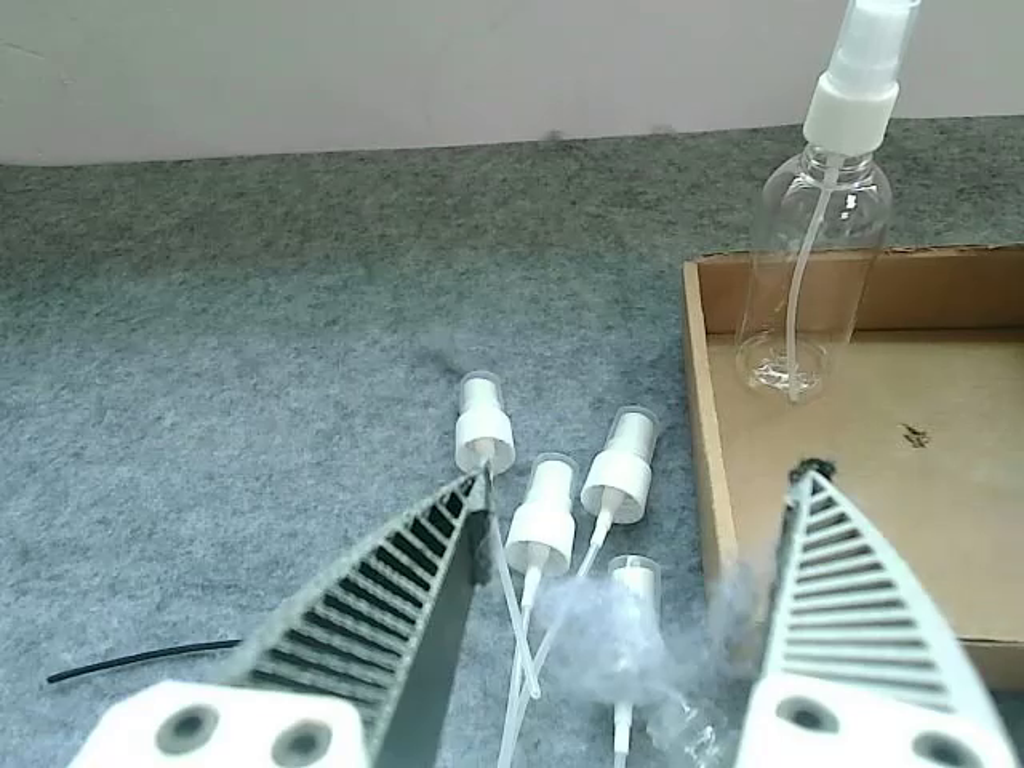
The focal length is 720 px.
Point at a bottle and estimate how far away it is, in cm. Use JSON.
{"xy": [826, 200], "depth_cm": 22.8}
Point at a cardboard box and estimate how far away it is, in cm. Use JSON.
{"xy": [919, 415], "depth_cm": 27.5}
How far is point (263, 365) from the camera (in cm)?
33.3
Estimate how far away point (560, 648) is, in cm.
22.4
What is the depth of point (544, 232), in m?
0.375
